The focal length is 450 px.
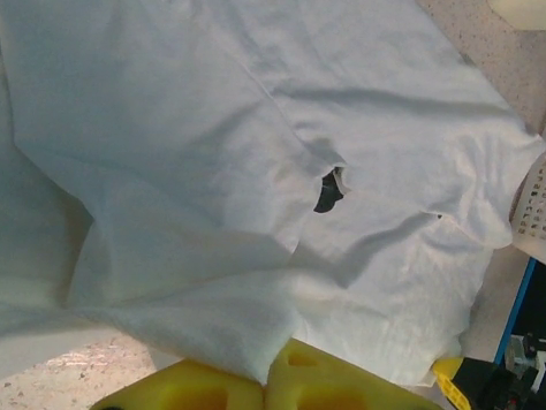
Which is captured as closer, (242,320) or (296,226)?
(242,320)

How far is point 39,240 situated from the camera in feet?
0.680

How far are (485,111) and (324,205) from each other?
0.813 feet

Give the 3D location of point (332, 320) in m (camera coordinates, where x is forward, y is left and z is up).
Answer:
(0.386, -0.050, -0.099)

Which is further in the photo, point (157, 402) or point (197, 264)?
point (197, 264)

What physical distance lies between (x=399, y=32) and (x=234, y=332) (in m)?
0.332

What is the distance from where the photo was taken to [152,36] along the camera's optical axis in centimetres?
22.0

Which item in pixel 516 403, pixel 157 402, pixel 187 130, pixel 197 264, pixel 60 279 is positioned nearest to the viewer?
pixel 157 402

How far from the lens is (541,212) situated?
582 mm

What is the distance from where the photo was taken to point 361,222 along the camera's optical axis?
379 millimetres

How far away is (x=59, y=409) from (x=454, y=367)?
457 millimetres

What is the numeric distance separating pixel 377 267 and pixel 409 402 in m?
0.356

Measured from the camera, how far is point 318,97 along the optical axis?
12.02 inches

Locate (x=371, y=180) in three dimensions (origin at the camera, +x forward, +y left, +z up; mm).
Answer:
(371, -81, 20)

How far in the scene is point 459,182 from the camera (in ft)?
1.565

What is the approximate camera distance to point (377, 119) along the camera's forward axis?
1.153 ft

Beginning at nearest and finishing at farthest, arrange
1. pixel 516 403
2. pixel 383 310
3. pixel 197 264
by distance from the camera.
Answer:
pixel 197 264 → pixel 383 310 → pixel 516 403

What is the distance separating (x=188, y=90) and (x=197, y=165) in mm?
42

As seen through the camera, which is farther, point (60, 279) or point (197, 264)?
point (197, 264)

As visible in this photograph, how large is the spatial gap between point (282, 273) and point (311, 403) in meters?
0.244

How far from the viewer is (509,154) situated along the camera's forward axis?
1.810 ft

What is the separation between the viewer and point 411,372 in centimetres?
52.2

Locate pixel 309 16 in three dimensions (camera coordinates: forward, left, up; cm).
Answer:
(28.5, -2.3, 12.1)
